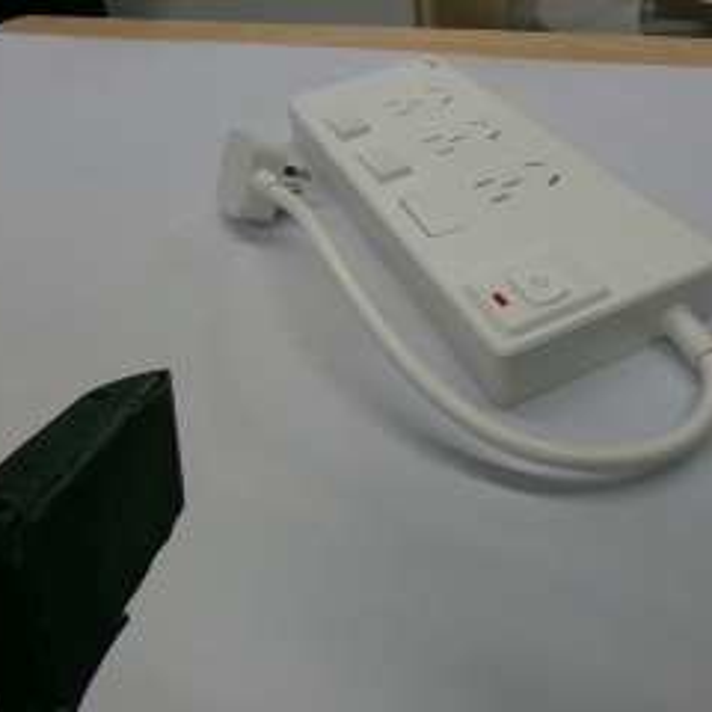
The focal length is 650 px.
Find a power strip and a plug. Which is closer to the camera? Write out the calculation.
Power strip: at (544, 265), depth ≈ 20.9 cm
Plug: at (253, 155), depth ≈ 26.8 cm
Comparison: 20.9 < 26.8
Closer to the camera: power strip
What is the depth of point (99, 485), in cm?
7.3
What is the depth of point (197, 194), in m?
0.32
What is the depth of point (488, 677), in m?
0.15
